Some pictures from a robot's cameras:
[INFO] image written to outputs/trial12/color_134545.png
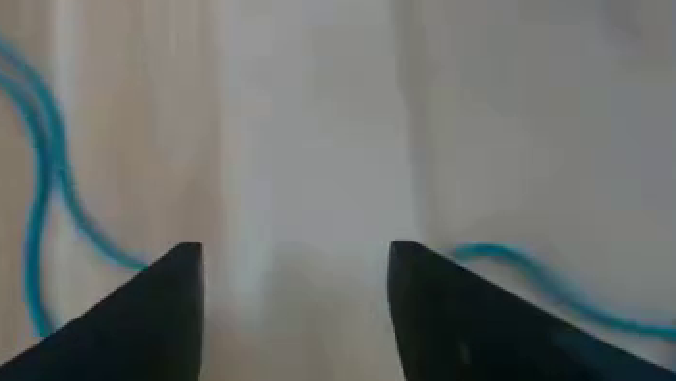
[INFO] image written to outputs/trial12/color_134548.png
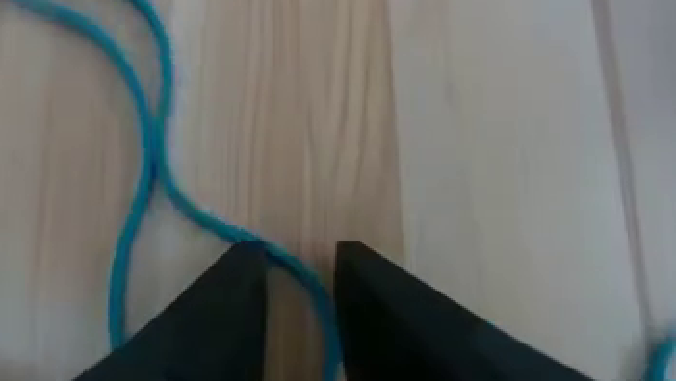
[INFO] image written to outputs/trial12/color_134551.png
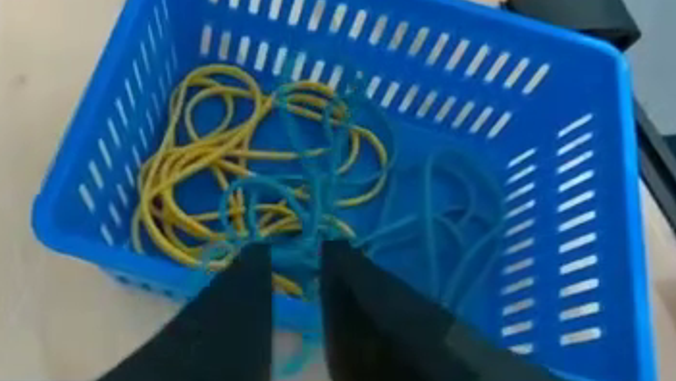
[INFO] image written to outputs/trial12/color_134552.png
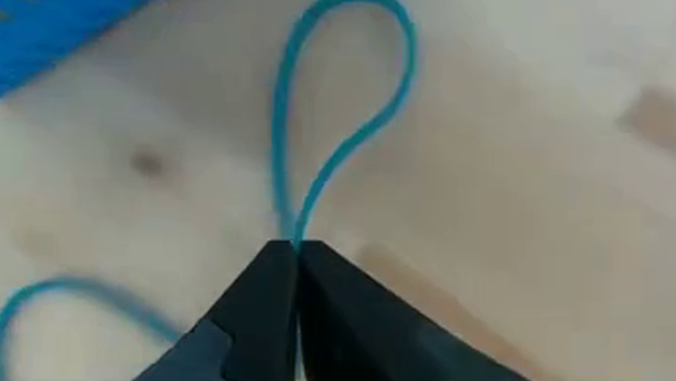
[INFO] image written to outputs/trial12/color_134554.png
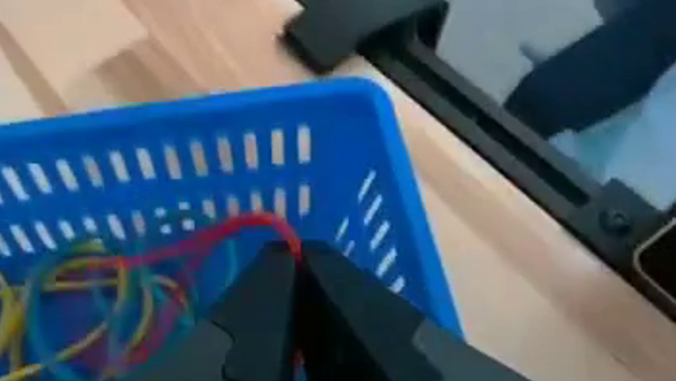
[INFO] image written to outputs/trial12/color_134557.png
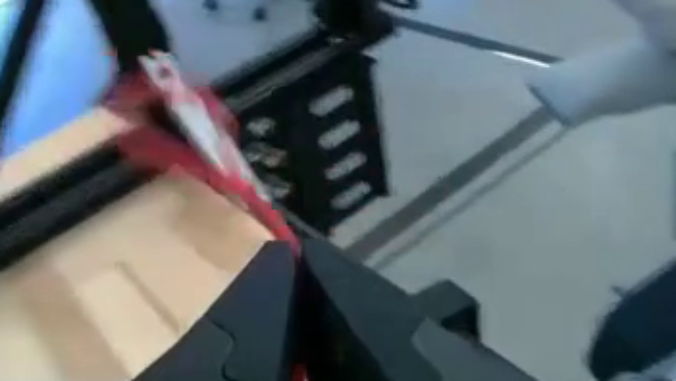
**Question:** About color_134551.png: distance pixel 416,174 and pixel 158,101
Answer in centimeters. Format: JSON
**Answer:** {"result_cm": 9.7}

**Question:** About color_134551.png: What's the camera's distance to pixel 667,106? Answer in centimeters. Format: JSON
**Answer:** {"result_cm": 150.8}

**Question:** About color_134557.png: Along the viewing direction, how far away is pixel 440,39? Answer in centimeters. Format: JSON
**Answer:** {"result_cm": 246.9}

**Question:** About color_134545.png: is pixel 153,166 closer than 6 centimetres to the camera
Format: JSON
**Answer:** {"result": false}

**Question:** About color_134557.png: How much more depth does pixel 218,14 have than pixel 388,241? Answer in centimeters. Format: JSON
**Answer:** {"result_cm": 136.4}

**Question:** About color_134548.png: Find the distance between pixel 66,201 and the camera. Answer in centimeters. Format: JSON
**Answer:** {"result_cm": 9.7}

